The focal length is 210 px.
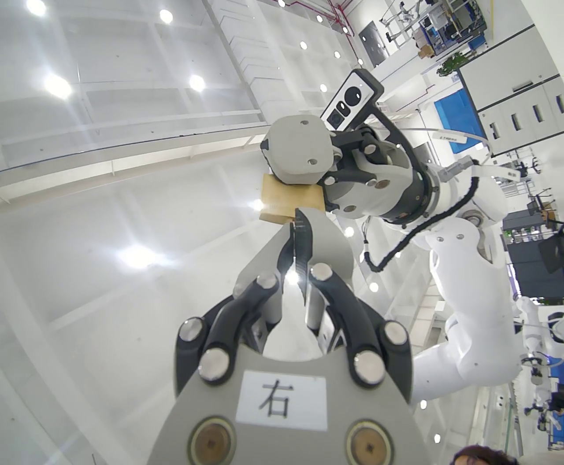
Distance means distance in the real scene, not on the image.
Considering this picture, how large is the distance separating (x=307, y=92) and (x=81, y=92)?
3597mm

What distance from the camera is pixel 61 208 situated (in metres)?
1.780

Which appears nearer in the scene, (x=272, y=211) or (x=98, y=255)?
(x=272, y=211)

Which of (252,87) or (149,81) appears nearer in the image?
(149,81)

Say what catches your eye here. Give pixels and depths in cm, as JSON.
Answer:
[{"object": "padlock", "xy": [282, 201], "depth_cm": 14.5}]

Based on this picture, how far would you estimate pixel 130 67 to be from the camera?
235.4cm

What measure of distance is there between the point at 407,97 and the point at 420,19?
1.646 meters

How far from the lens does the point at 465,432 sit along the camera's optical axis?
280.1 centimetres

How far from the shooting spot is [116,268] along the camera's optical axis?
6.377 feet

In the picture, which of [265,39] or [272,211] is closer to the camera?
[272,211]

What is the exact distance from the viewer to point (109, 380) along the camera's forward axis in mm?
1690

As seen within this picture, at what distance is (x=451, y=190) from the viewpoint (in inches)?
8.08

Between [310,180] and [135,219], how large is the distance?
99.82 inches

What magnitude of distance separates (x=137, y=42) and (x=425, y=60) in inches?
192.92

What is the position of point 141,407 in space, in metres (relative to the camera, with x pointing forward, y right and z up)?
(1.772, -1.333, -1.734)

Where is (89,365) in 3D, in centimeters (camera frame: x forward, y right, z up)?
(163.2, -168.3, -125.0)

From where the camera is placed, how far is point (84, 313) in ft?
5.559

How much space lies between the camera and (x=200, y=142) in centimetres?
258.8
